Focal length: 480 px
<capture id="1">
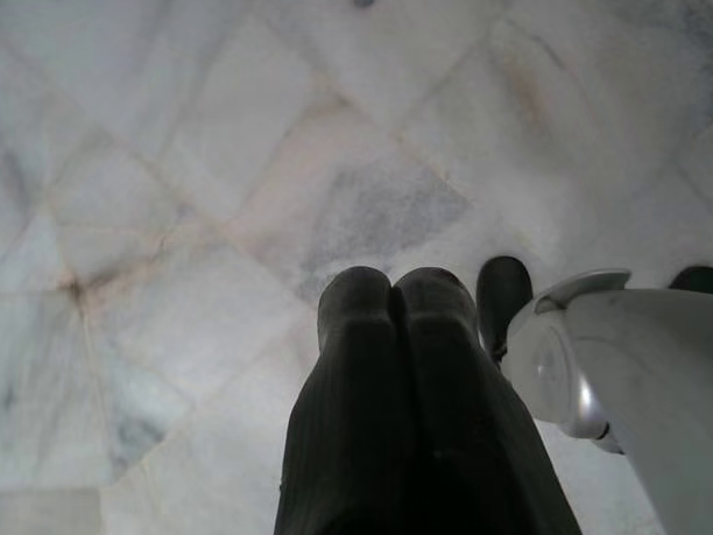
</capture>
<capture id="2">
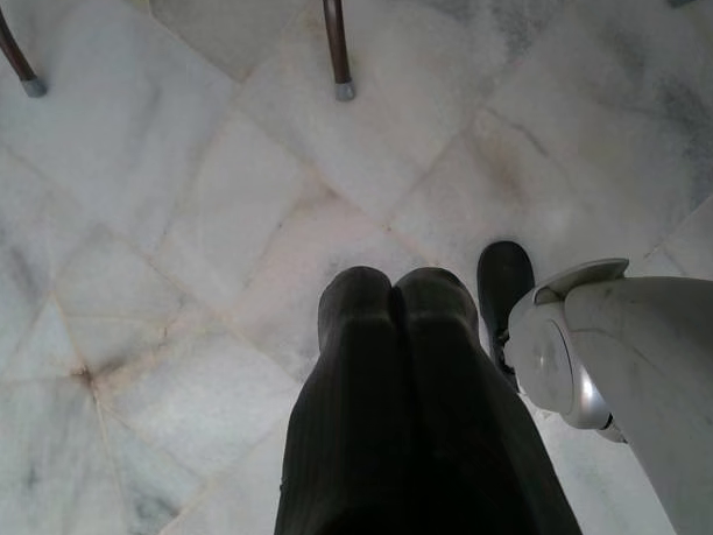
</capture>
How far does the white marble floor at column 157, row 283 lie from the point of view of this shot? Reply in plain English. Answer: In this image, the depth of the white marble floor at column 157, row 283 is roughly 0.685 m.
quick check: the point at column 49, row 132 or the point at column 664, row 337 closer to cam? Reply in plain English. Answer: Of the point at column 49, row 132 and the point at column 664, row 337, nearest the camera position is the point at column 664, row 337.
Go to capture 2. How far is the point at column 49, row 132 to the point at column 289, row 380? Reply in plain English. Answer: A straight line from the point at column 49, row 132 to the point at column 289, row 380 would be 0.501 m long.
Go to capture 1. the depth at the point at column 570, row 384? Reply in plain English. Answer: The distance from the camera to the point at column 570, row 384 comes out to 0.251 m.
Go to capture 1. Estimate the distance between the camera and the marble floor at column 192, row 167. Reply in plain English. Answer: From the look of it, the marble floor at column 192, row 167 is 0.656 m from the camera.
